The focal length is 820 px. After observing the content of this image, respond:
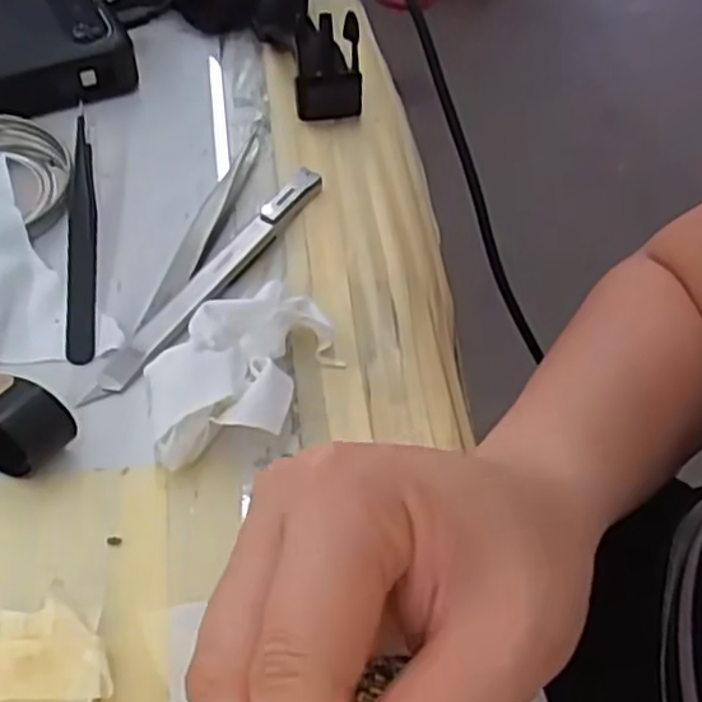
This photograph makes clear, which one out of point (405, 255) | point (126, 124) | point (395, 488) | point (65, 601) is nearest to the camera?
point (395, 488)

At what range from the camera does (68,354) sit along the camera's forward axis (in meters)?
0.298

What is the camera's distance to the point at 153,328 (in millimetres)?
305

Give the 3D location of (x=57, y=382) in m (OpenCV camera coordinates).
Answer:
(-0.105, 0.012, 0.291)

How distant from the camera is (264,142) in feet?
1.247

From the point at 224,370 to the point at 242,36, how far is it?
0.230 m

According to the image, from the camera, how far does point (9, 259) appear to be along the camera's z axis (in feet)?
1.047

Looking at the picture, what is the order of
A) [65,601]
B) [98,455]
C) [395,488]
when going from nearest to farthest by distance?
[395,488] < [65,601] < [98,455]

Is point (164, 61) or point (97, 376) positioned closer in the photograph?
point (97, 376)

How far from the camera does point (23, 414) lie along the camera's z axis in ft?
0.824

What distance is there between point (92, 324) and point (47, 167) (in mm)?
99

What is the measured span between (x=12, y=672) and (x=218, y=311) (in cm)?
13.8

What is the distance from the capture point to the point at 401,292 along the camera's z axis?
323 millimetres

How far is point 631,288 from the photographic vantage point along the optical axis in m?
0.358

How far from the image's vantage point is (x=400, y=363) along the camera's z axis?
303 mm

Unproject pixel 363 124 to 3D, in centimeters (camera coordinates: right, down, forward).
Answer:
(0.5, -10.3, 38.7)

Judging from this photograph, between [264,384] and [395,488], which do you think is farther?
[264,384]

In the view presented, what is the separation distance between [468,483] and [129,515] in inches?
5.18

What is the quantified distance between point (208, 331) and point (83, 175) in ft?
0.375

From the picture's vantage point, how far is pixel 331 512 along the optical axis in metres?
0.157

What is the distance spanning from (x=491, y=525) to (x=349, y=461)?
1.33 inches

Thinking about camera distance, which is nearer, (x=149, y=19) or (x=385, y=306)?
(x=385, y=306)

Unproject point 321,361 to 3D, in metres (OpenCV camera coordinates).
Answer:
(-0.011, 0.005, 0.298)
